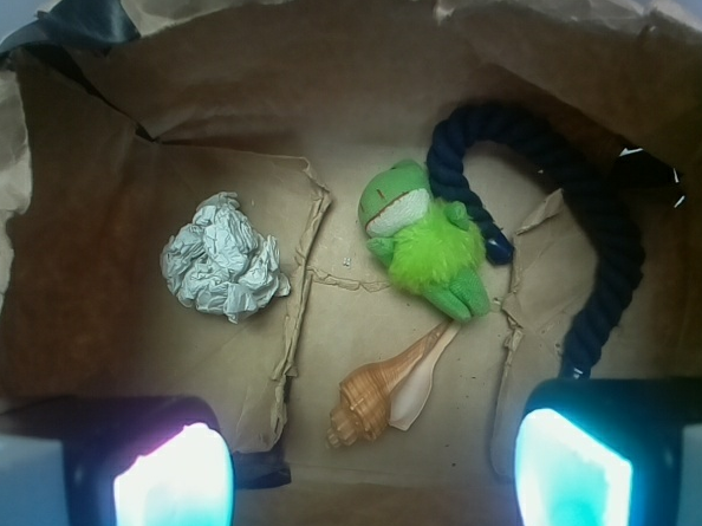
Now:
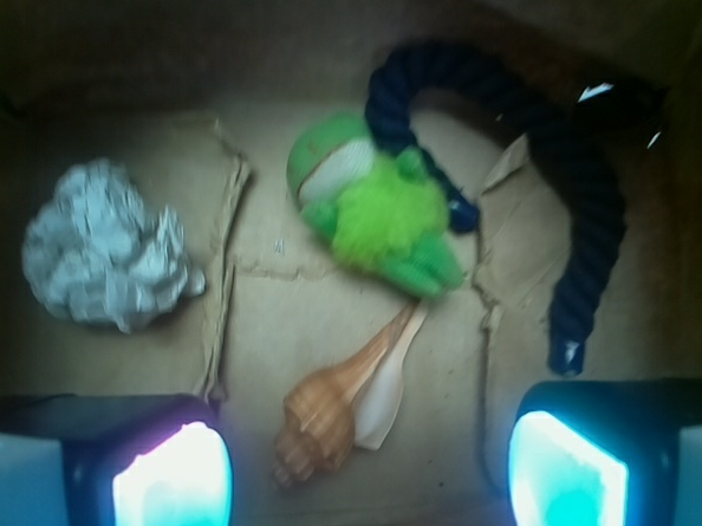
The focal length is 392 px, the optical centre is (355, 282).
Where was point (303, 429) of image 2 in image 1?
[352, 408]
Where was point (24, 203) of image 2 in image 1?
[155, 211]
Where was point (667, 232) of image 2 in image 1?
[677, 285]
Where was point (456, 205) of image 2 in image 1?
[495, 242]
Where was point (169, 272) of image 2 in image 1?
[267, 281]
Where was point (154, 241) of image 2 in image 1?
[258, 258]
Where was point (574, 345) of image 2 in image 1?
[581, 371]
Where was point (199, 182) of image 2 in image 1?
[289, 206]
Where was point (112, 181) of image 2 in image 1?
[232, 213]
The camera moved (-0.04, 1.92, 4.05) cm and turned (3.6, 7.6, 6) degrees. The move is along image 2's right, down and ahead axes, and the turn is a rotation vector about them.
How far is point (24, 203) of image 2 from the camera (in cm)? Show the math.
In image 1: (155, 211)
Lens distortion: too large to triangulate
Depth by eye ~ 14.5 cm
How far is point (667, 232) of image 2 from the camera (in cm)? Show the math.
In image 1: (677, 285)
Lens distortion: too large to triangulate
Depth by eye ~ 15.2 cm
